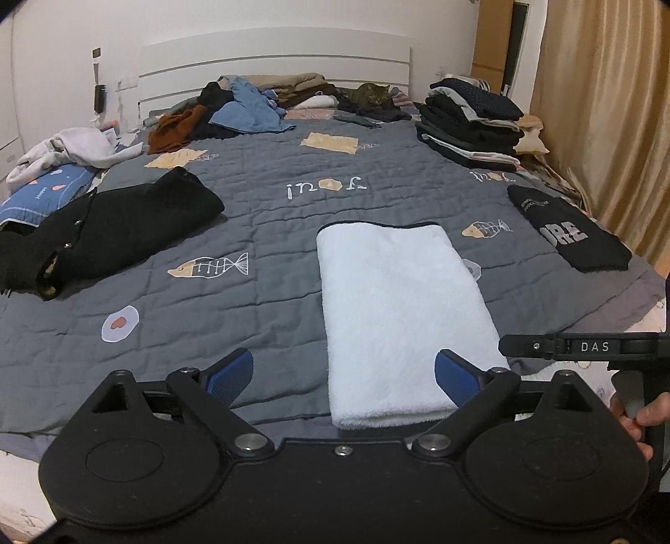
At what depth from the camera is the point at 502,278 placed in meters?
0.50

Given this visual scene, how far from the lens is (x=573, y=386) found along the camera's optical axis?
7.2cm

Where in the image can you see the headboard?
(272, 63)

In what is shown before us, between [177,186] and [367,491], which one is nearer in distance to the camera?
[367,491]

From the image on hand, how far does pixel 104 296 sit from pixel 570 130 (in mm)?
1957

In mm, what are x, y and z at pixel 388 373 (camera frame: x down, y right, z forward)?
(98, 44, 304)

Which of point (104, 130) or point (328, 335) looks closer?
point (328, 335)

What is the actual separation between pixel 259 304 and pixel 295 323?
0.06 m

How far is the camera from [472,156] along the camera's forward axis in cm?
89.9

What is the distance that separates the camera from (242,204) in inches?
24.96

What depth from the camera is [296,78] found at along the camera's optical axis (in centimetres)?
138.7

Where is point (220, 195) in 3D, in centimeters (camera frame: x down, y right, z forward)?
(-18.4, -28.4, 65.8)

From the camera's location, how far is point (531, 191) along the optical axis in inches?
28.12

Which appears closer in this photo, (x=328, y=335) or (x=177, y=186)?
(x=328, y=335)

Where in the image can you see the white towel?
(398, 310)

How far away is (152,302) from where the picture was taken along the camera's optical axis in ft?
1.30

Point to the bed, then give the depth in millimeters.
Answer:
[260,218], 594 millimeters

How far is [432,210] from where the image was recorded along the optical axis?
0.67 metres

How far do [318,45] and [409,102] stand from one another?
2.164ft

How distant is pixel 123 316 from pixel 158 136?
2.994ft
